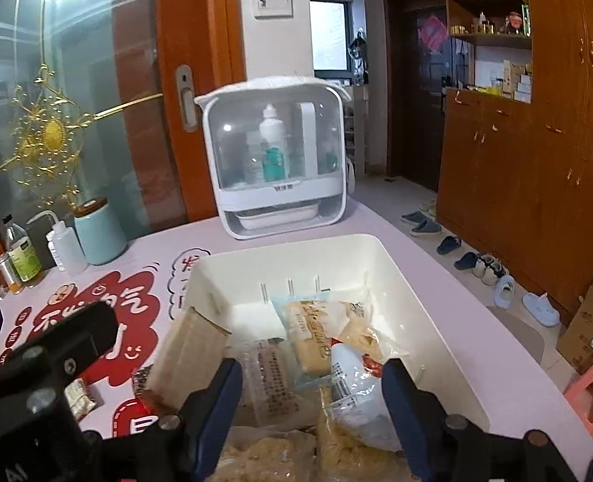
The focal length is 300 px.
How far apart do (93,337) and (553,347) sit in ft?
5.62

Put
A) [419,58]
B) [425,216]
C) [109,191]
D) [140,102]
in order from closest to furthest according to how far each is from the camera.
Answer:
[140,102] → [109,191] → [425,216] → [419,58]

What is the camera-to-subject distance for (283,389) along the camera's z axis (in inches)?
9.17

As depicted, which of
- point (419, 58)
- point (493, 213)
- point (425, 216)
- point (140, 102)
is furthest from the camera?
point (419, 58)

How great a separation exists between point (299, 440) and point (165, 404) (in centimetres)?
11.0

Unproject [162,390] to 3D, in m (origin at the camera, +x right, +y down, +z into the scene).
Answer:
(-0.101, 0.107, 0.183)

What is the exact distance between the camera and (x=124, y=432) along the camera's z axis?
242 millimetres

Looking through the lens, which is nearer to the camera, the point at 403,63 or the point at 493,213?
the point at 493,213

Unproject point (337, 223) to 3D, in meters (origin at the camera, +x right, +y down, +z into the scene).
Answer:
(0.085, -0.038, 0.620)

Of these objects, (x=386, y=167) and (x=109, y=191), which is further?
(x=386, y=167)

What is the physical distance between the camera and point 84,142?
0.56 meters

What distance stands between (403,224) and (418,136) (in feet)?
4.09

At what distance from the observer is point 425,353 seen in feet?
0.83

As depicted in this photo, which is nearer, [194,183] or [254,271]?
[254,271]

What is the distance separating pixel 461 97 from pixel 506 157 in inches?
20.60

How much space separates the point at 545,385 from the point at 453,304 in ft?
0.60

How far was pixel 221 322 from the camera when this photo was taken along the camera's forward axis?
0.39 meters

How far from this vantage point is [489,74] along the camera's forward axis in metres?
1.54

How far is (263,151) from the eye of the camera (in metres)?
0.54

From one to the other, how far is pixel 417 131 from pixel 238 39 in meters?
2.72

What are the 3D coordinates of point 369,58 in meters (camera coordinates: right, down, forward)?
(0.736, -2.015, 2.711)

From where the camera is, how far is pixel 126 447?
59 mm

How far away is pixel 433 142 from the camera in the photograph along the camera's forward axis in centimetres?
259.2
